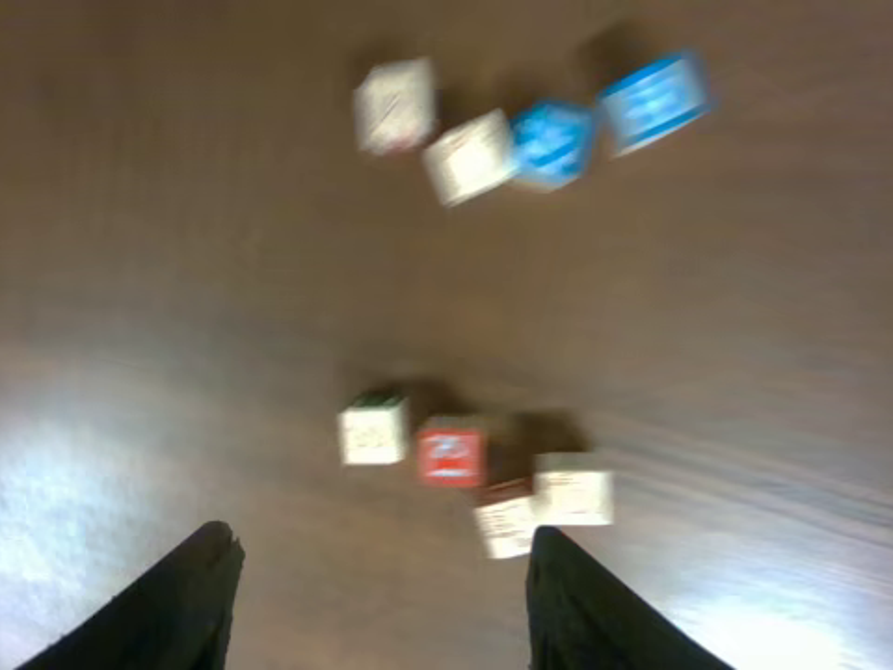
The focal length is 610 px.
**Question:** To center the gripper on the blue-faced block near (657, 99), go left or right?
**Answer:** Right.

**Question:** Along the gripper frame's vertical axis, how far is the blue-faced block near (657, 99) from where the gripper points in centimetres?
**Answer:** Up 5cm.

**Question:** If the end effector travels 35cm straight along where it's pointed, does it stop short of the blue-faced block near (657, 99)?
**Answer:** No.

